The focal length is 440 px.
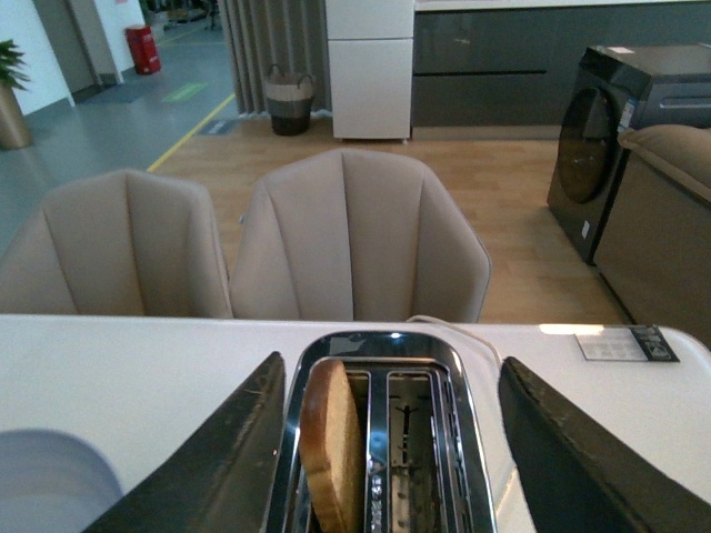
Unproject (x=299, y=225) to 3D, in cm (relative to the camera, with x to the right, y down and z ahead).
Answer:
(-10.7, -8.7, 84.2)

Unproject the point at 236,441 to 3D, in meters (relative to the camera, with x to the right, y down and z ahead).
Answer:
(-0.019, 0.027, 0.071)

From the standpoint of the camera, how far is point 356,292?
0.923m

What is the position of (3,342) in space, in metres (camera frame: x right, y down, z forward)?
(-0.572, 0.116, 0.712)

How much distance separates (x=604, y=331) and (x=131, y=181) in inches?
34.02

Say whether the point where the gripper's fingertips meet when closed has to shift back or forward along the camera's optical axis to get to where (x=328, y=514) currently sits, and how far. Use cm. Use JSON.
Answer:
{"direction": "forward", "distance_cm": 19.6}

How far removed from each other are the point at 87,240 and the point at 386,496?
0.792 m

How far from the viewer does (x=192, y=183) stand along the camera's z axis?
0.814m

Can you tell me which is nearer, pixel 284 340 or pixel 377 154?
pixel 284 340

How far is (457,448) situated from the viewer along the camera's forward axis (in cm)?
32.8

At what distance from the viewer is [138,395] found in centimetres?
61.4

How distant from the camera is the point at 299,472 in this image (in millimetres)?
317

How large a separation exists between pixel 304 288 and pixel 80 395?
1.347 feet

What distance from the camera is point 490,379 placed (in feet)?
2.011

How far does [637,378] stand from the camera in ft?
2.006

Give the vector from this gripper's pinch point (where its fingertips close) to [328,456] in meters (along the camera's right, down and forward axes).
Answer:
(-0.026, 0.098, 0.186)

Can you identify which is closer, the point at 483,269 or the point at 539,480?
the point at 539,480

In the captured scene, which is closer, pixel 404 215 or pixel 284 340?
pixel 284 340

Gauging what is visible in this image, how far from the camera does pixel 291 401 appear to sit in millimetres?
373

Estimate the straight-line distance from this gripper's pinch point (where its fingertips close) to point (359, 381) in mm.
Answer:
300

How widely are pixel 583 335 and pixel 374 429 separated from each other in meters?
0.476

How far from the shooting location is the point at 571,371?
0.624 m

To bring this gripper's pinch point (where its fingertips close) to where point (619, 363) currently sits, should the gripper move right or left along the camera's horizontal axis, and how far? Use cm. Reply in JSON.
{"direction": "right", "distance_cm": 37.3}

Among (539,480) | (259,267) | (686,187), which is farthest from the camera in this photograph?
(686,187)

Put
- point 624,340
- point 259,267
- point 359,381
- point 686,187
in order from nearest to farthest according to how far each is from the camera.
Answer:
point 359,381 < point 624,340 < point 259,267 < point 686,187

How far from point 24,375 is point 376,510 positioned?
619 millimetres

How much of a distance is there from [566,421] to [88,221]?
0.941 m
